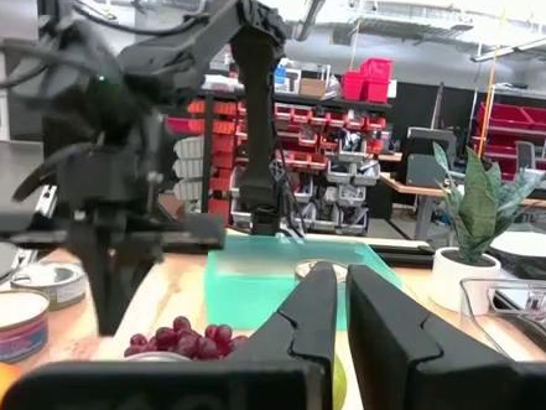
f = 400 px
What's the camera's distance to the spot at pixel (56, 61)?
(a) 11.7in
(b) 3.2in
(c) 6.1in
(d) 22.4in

(a)

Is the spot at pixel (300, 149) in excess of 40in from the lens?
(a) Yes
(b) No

(a)

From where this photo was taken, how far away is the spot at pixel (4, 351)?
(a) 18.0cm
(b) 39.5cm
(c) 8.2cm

(b)

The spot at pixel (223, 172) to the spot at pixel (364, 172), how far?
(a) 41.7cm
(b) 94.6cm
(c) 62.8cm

(b)

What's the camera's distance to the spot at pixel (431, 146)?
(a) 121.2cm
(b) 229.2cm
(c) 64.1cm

(b)

